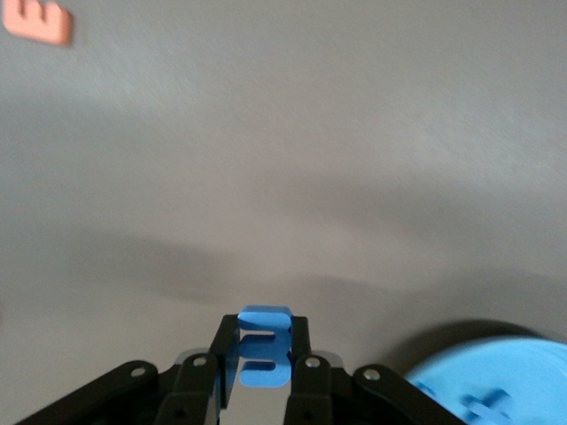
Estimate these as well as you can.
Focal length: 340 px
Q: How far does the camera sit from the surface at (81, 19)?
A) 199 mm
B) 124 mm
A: A
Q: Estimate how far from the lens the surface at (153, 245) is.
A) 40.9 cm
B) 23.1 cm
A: B
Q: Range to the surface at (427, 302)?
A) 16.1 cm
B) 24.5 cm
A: B
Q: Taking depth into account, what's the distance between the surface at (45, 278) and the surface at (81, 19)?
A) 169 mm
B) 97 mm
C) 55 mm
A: A
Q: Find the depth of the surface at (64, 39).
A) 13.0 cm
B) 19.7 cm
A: B
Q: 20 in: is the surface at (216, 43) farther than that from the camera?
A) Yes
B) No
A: B
